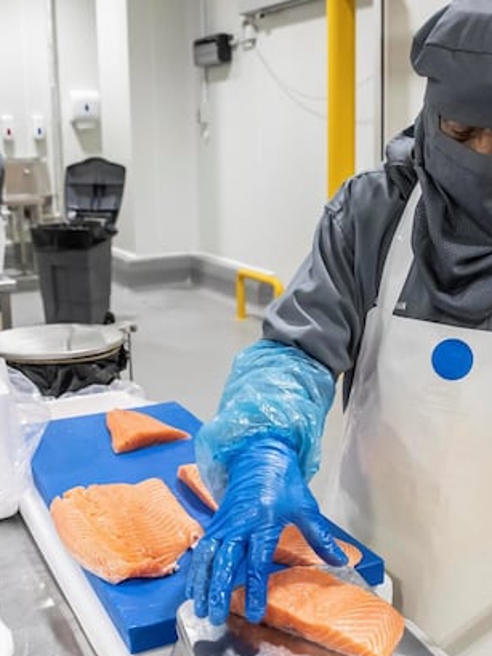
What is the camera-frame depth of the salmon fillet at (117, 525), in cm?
121.2
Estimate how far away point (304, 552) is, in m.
1.08
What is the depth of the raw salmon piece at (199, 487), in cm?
137.3
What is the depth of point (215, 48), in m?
6.64
